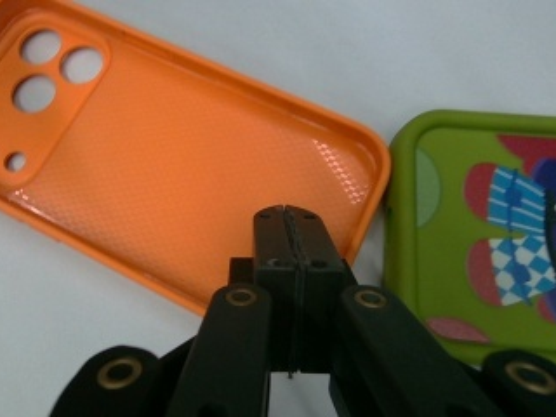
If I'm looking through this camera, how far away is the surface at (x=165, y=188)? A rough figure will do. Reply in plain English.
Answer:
I'd estimate 12 cm.
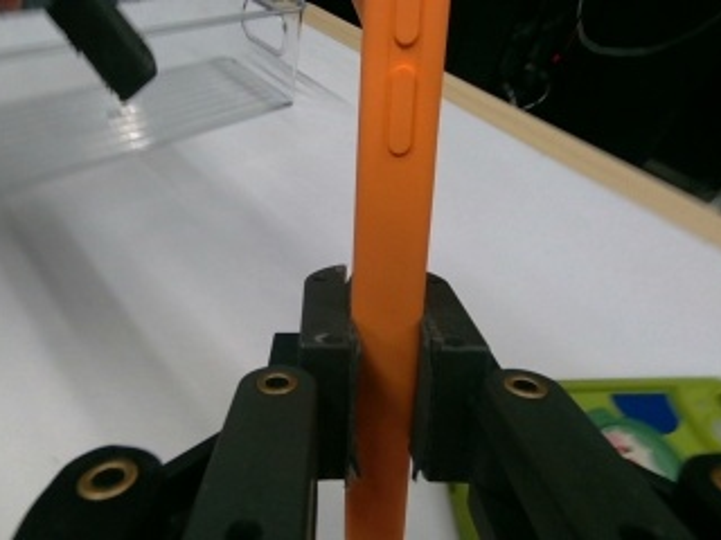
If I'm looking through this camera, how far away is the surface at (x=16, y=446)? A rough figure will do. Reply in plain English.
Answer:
I'd estimate 17 cm.
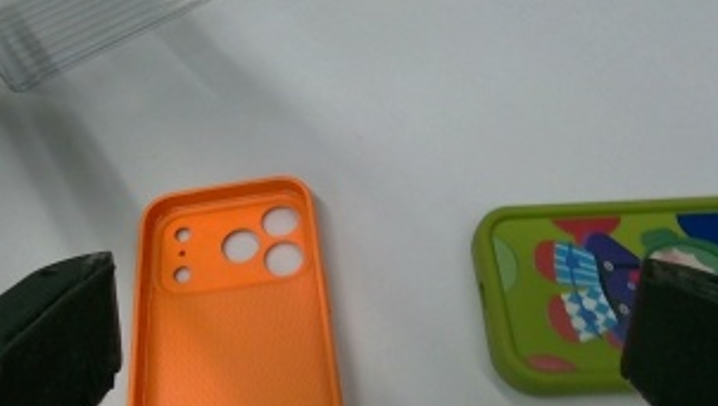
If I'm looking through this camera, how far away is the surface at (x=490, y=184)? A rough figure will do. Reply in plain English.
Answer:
I'd estimate 24 cm.
